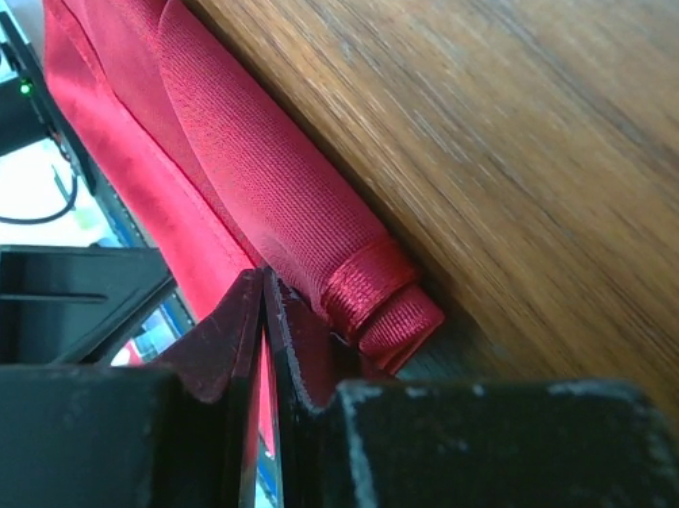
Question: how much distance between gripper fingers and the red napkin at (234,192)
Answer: approx. 4.8 centimetres

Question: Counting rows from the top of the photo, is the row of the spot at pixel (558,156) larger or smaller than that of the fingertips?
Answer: smaller

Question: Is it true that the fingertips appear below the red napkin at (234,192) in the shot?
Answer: yes

